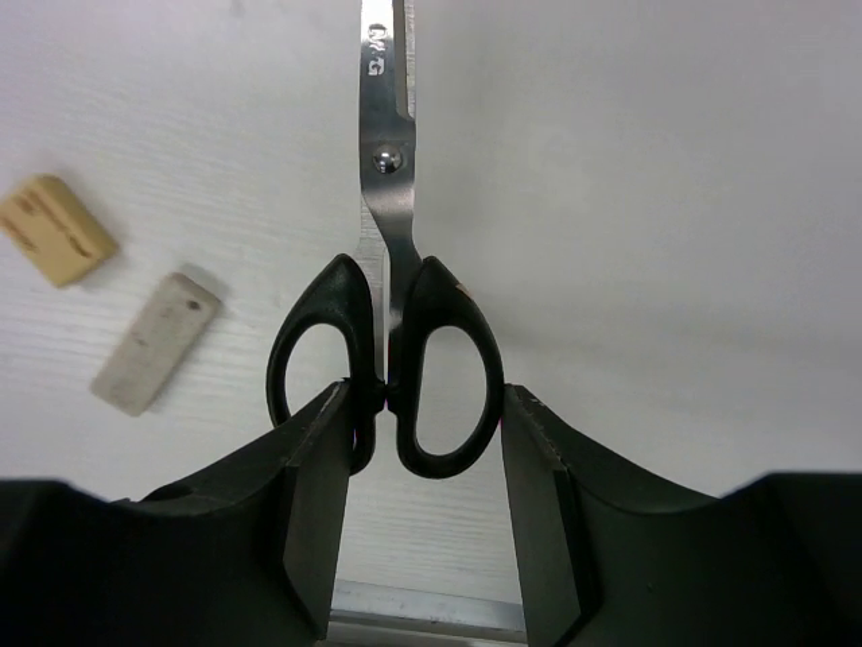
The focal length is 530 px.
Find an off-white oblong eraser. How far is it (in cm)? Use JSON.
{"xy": [155, 341], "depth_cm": 18.1}
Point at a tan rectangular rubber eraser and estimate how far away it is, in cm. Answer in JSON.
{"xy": [57, 229], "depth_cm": 16.8}
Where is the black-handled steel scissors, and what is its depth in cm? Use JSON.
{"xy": [391, 364], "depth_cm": 14.0}
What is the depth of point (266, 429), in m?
0.204
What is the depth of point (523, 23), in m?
0.168
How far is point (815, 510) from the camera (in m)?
0.032
